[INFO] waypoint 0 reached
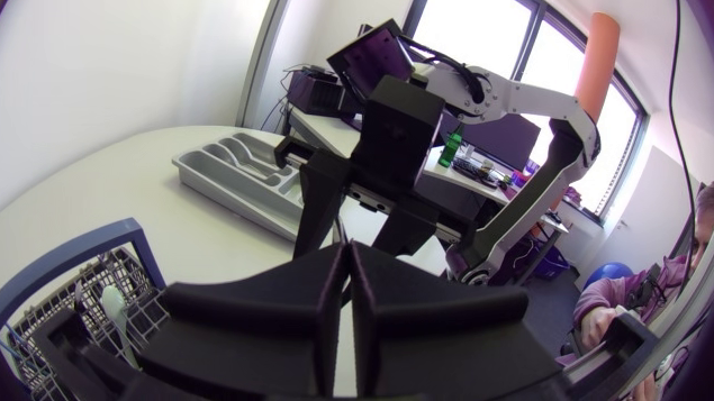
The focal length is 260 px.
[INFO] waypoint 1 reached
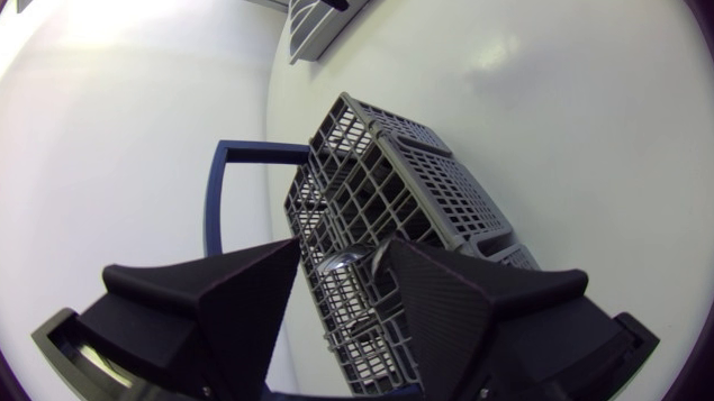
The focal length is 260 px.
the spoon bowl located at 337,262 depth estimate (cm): 14
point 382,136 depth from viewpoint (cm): 16
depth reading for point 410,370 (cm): 13
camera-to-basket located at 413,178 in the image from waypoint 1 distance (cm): 14
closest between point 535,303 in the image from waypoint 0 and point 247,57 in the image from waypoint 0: point 247,57 in the image from waypoint 0
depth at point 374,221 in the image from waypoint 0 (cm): 65
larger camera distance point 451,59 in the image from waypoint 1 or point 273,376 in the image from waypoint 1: point 273,376 in the image from waypoint 1
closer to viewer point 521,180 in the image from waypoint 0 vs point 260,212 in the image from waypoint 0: point 260,212 in the image from waypoint 0
